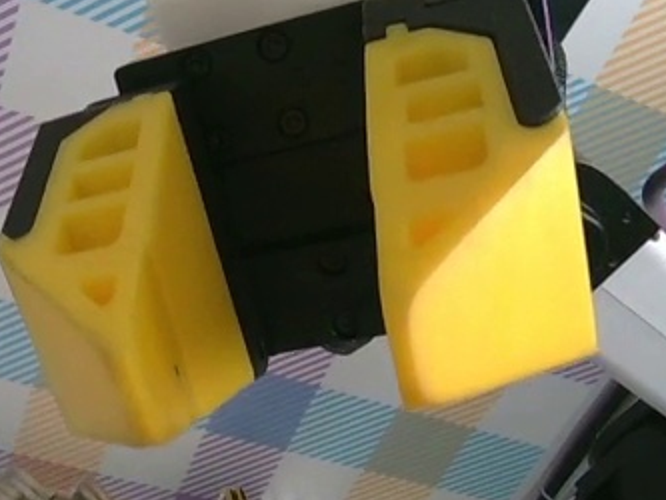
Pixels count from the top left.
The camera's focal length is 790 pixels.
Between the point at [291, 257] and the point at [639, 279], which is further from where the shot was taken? point at [639, 279]
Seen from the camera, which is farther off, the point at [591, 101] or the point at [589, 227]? point at [591, 101]
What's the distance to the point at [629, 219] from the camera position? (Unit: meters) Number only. 0.277
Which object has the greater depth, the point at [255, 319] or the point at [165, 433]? point at [255, 319]
